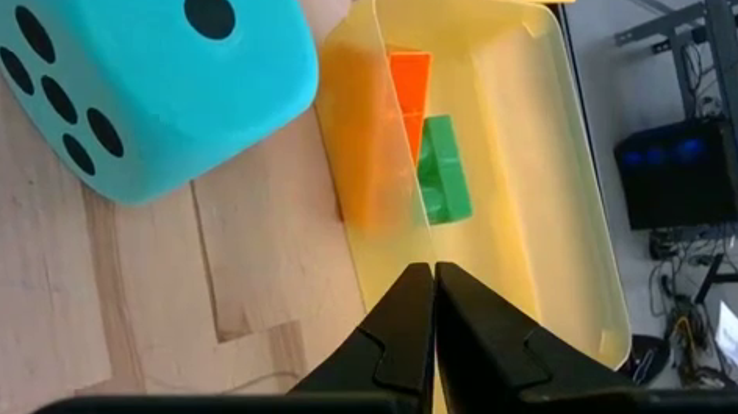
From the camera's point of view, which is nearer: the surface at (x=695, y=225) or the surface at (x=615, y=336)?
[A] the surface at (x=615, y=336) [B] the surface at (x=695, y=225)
[A] the surface at (x=615, y=336)
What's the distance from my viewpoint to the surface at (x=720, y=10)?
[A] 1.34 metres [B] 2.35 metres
[B] 2.35 metres
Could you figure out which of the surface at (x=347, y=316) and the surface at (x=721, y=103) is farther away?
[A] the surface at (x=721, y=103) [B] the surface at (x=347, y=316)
[A] the surface at (x=721, y=103)
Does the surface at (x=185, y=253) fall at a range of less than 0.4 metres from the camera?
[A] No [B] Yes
[B] Yes
